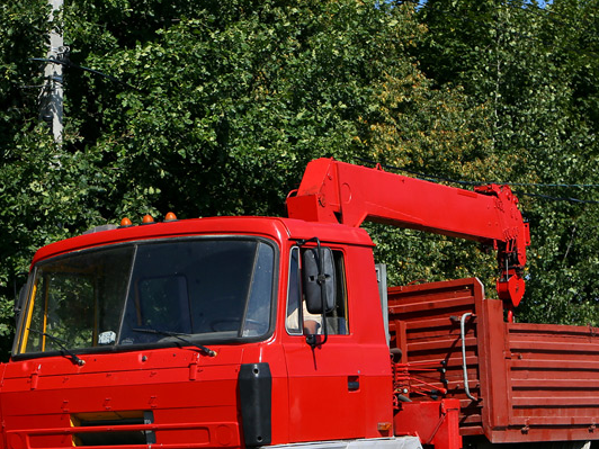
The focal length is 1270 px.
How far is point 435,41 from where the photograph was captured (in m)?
38.3

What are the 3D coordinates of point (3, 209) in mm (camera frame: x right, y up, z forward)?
(-3193, 158, 13718)

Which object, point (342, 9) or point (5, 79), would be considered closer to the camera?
point (5, 79)

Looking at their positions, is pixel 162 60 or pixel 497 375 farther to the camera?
pixel 162 60

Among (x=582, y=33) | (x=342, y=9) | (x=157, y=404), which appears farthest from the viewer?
(x=582, y=33)

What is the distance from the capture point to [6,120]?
49.1 ft

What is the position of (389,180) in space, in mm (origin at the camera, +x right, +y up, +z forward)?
(812, 397, 11601)

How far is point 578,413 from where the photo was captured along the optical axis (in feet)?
38.5

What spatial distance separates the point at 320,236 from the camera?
9.61 meters

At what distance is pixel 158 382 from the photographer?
8.83 metres

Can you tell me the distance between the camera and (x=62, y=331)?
31.9ft

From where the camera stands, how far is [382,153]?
2479 centimetres

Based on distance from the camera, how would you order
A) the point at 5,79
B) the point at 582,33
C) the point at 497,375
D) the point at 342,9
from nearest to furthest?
the point at 497,375
the point at 5,79
the point at 342,9
the point at 582,33

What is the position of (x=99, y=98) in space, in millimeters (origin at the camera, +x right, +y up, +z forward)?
(-2441, 1538, 15573)

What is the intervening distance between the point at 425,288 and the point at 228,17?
19.5ft

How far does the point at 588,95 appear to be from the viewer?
39650 millimetres

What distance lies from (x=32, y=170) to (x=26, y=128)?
0.88 meters

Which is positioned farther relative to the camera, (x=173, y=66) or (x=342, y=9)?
(x=342, y=9)

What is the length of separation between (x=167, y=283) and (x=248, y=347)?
95 cm

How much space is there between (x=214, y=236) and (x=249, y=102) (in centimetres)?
614

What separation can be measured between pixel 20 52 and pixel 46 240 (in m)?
2.31

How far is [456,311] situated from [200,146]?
15.2 ft

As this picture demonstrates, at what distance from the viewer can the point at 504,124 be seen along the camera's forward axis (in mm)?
30072
